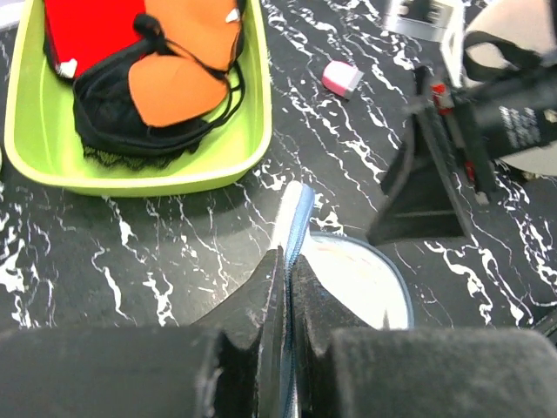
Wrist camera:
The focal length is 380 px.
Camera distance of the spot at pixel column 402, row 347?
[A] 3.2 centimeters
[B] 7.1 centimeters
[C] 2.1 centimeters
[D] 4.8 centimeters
A
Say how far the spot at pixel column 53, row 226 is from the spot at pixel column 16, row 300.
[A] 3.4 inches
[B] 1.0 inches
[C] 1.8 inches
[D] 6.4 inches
A
